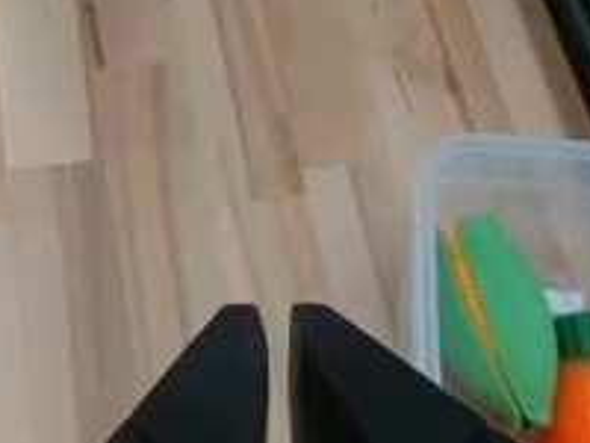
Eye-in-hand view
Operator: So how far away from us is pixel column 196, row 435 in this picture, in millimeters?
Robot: Roughly 73 mm from the viewpoint.
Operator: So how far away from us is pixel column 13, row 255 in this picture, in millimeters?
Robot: Roughly 425 mm from the viewpoint.
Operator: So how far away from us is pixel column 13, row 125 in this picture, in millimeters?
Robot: Roughly 452 mm from the viewpoint.
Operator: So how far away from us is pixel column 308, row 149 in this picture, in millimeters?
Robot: Roughly 475 mm from the viewpoint.
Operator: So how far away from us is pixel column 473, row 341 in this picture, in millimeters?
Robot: Roughly 401 mm from the viewpoint.
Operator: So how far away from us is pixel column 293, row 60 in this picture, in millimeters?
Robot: Roughly 495 mm from the viewpoint.
